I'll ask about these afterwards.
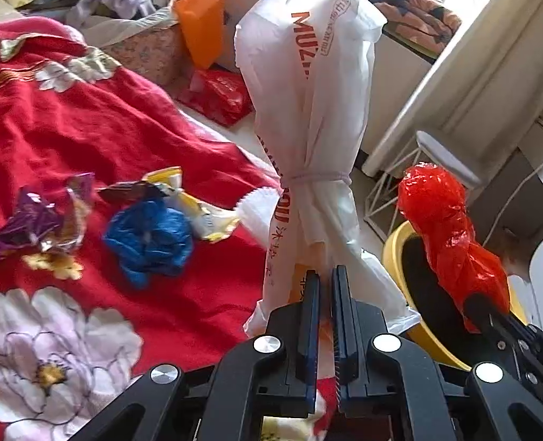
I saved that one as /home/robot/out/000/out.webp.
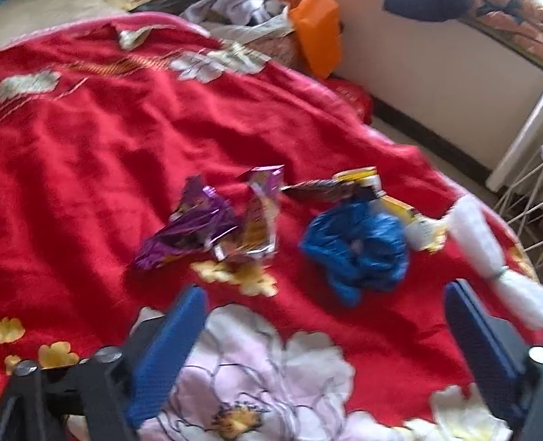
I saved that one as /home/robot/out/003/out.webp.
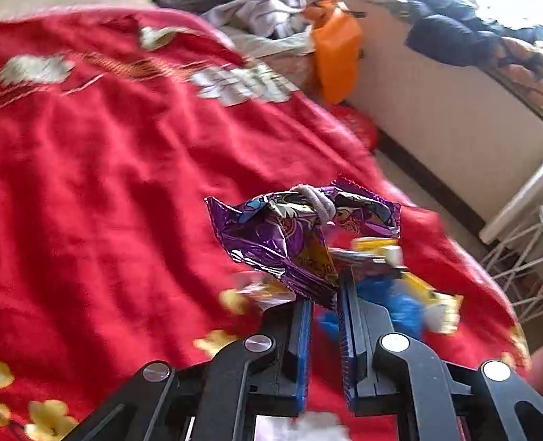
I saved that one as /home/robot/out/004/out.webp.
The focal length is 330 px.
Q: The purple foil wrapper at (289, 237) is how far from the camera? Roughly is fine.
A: Roughly 109 mm from the viewpoint.
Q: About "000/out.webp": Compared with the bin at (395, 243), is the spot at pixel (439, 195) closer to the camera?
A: Yes.
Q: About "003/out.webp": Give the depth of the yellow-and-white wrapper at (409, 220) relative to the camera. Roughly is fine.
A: I'd say 229 mm.
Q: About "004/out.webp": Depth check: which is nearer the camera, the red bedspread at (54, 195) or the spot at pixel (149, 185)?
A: Pretty sure it's the red bedspread at (54, 195).
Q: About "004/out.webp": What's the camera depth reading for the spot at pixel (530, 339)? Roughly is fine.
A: 977 mm.
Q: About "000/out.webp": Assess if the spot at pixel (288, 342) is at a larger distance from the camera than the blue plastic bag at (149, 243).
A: No.
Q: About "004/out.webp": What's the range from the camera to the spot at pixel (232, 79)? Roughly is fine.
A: The depth is 380 mm.
